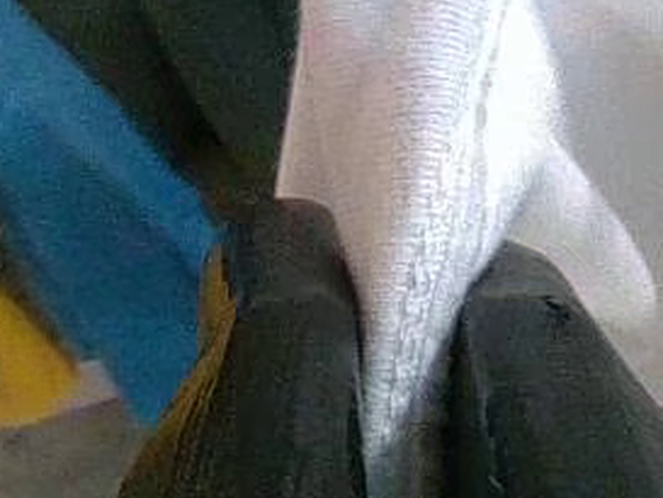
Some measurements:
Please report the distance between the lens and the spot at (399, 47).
Around 7.8 cm.
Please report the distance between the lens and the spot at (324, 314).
Around 6.9 cm.
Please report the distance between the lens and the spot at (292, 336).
Around 6.7 cm.
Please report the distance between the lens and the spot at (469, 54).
Around 7.7 cm.
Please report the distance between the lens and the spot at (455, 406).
Around 7.1 cm.
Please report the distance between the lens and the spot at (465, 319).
Around 7.2 cm.
